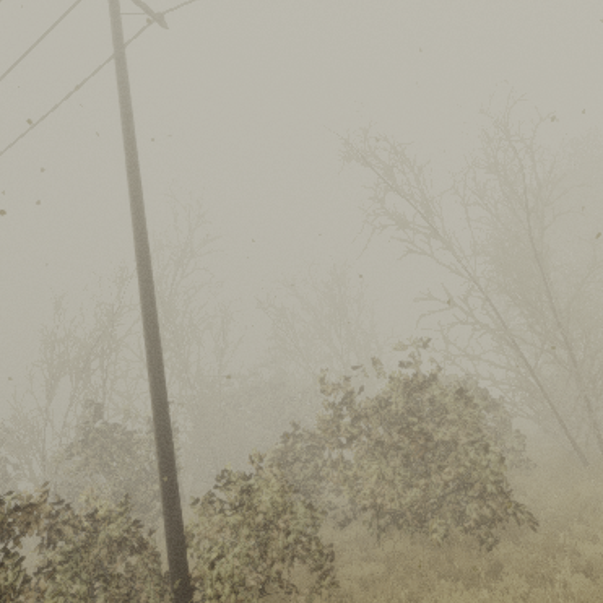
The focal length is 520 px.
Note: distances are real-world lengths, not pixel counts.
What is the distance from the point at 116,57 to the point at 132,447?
38.4ft

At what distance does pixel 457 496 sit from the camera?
9732 mm

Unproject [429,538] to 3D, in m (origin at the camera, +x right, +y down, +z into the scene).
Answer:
(2.35, 4.33, 9.87)

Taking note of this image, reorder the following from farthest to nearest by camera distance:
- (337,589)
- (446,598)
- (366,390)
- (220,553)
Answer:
(366,390)
(337,589)
(220,553)
(446,598)

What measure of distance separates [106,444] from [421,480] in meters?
10.2

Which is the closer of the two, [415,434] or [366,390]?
[415,434]

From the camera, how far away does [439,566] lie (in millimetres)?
8366

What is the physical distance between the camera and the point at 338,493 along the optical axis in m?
12.8

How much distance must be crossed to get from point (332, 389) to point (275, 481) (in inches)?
126

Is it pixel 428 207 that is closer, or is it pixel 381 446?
pixel 381 446

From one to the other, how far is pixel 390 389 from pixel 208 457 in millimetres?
14381

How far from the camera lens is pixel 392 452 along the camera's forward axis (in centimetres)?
1062

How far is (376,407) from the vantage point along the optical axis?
36.4 feet

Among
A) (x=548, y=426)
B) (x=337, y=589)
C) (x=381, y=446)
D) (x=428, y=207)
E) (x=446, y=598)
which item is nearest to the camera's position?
(x=446, y=598)

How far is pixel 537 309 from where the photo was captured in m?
14.8

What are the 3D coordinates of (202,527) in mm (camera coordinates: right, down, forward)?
(-1476, 3329, 7885)

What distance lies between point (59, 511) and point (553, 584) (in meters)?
7.38

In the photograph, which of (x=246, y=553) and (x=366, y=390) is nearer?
(x=246, y=553)

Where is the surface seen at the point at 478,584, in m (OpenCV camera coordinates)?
(2.54, 4.05, 7.80)

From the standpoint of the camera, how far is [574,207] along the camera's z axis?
101 feet

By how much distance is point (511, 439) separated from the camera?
551 inches

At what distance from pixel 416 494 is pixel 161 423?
4.70 metres

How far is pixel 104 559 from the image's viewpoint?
319 inches
